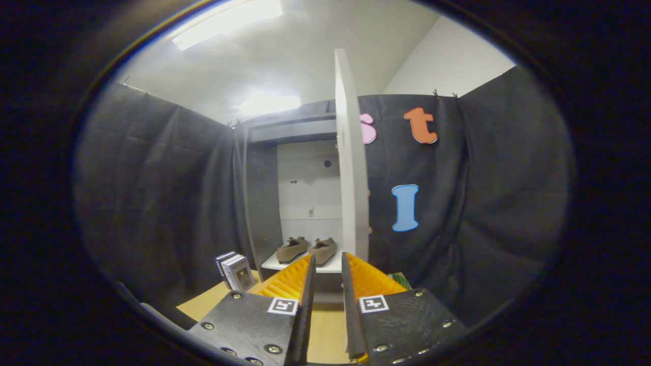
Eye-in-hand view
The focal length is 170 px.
camera to the white bottom shelf at (274, 264) distance pls
[A] 230.5 centimeters
[B] 113.1 centimeters
[C] 27.2 centimeters
[D] 55.5 centimeters
D
Give the depth of the shoe cabinet at (264, 203) relative to the camera.
[A] 31.5 centimeters
[B] 65.8 centimeters
B
Tell me how far into the scene the spot at pixel (407, 240) sits, measured from the camera.
[A] 83.0 centimeters
[B] 41.6 centimeters
[C] 165.6 centimeters
[D] 20.9 centimeters
A
Straight-line distance, the spot at pixel (407, 240) to the white bottom shelf at (274, 264)?
[A] 109.2 centimeters
[B] 70.2 centimeters
B
Give me the range from the camera to the spot at pixel (318, 160).
[A] 81.3 centimeters
[B] 45.9 centimeters
A
In this photo, does the spot at pixel (226, 191) lie less than 50 centimeters from the point the shot was taken from?
[A] Yes
[B] No
B
